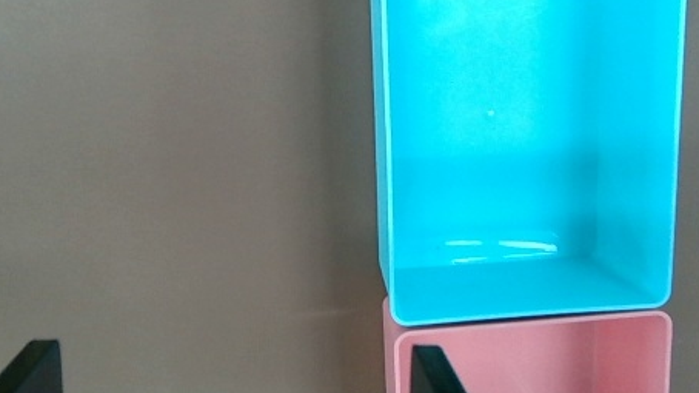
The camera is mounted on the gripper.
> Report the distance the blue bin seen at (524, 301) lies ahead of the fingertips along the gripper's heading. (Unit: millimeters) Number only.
340
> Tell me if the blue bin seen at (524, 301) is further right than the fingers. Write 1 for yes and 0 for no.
1
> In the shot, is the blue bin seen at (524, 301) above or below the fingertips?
above
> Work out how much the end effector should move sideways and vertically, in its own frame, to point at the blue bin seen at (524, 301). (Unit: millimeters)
right by 226, down by 120
